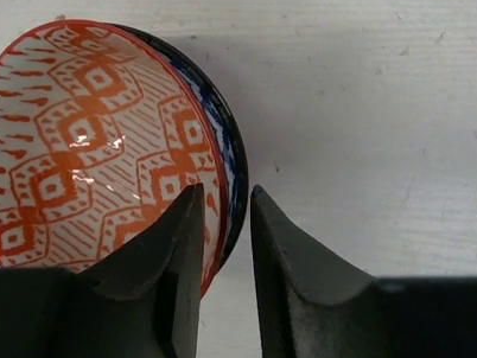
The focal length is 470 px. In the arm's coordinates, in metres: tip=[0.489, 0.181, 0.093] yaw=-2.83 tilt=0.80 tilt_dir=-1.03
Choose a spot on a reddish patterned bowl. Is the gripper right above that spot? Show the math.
Reddish patterned bowl: at (89, 133)
Spot straight below the gripper: (230, 180)
Offset right in the picture ≈ -0.071 m
Offset up in the picture ≈ 0.010 m
Picture right, in the arm's axes = (cos(yaw), sin(yaw)) = (cos(-2.83), sin(-2.83)) = (-0.952, -0.307)
Picture up, in the arm's axes = (-sin(yaw), cos(yaw)) = (0.307, -0.952)
Move = offset right × picture right + offset up × picture up = -0.071 × (-0.952, -0.307) + 0.010 × (0.307, -0.952) = (0.071, 0.012) m
Target = tip + move = (0.489, 0.181) + (0.071, 0.012) = (0.560, 0.193) m
Distance to move = √(0.071² + 0.012²) = 0.072 m
Lined up (within 0.02 m)? 0.072 ≥ 0.02, so no
